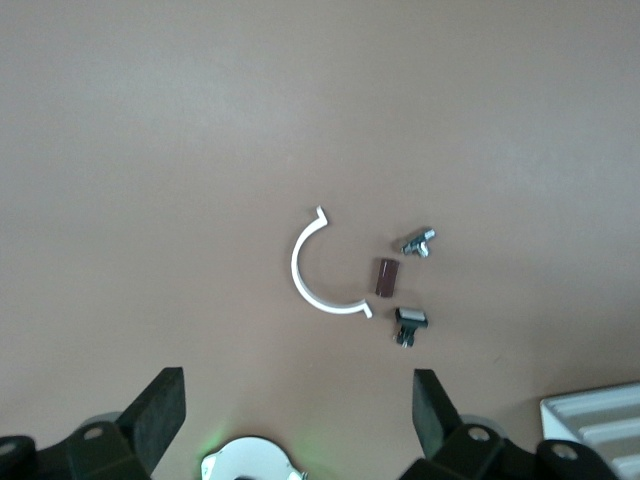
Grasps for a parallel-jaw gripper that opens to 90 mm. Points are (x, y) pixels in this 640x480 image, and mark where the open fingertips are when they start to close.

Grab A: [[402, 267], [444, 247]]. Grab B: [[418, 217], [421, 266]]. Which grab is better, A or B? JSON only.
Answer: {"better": "B", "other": "slips"}

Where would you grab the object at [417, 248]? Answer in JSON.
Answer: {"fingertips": [[401, 258], [432, 222]]}

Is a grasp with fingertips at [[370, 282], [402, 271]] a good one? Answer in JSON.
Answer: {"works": true}

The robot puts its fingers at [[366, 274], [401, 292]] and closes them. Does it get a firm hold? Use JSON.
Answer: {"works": true}

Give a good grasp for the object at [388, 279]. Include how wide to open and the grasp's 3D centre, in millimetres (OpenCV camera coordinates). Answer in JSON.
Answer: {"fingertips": [[371, 273], [399, 277]], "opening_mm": 48, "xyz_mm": [103, 52, 644]}

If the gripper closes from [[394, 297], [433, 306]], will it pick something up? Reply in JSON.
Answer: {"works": false, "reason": "misses"}

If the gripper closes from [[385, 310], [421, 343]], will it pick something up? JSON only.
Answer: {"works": true}

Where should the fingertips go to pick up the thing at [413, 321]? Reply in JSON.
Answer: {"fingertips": [[388, 321], [429, 327]]}

